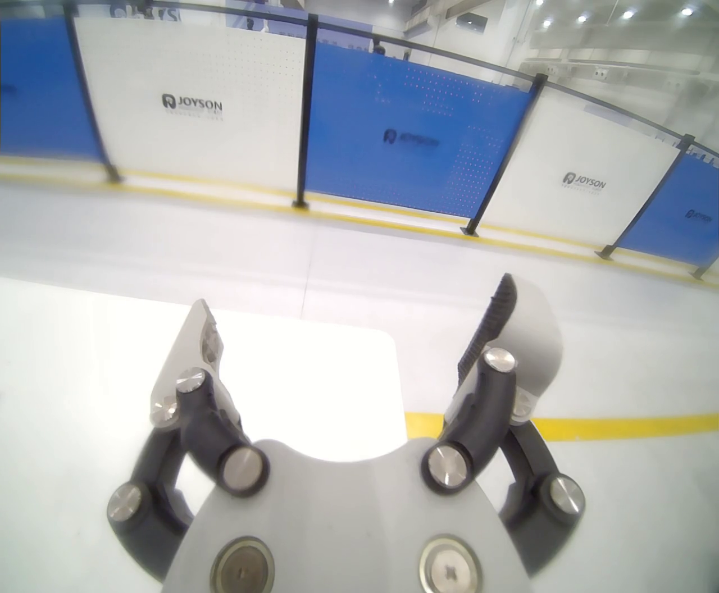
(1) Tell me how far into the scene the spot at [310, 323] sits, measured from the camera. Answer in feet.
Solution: Somewhere near 1.6 ft.
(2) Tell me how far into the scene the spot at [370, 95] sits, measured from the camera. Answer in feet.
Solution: Somewhere near 5.6 ft.
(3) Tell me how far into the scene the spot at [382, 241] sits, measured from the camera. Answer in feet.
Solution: Somewhere near 6.3 ft.
